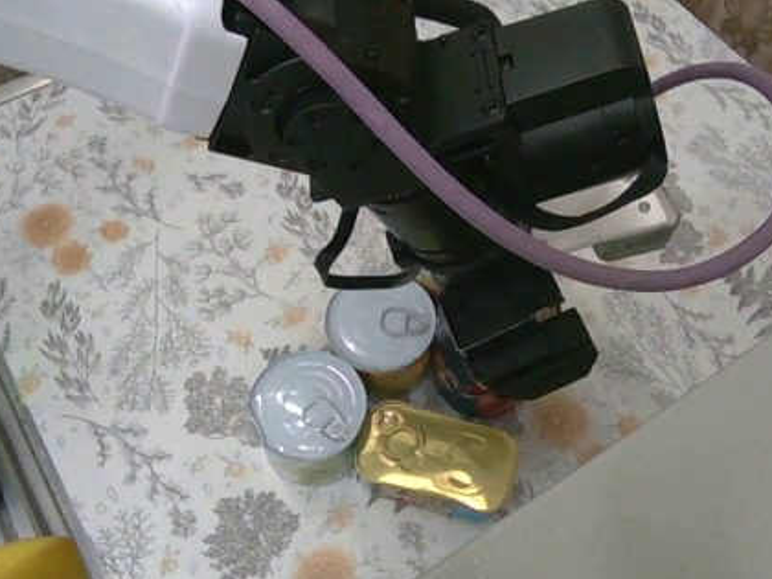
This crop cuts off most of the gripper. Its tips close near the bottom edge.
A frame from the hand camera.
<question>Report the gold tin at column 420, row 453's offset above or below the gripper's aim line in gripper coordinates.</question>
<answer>down: 214 millimetres</answer>
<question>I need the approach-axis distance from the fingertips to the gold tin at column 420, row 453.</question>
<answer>301 millimetres</answer>
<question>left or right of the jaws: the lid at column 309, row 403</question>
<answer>left</answer>
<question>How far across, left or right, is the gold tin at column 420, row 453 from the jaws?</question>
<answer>left: 9 millimetres</answer>
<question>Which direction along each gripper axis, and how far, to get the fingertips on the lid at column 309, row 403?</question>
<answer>left: 79 millimetres, then down: 186 millimetres, then forward: 315 millimetres</answer>
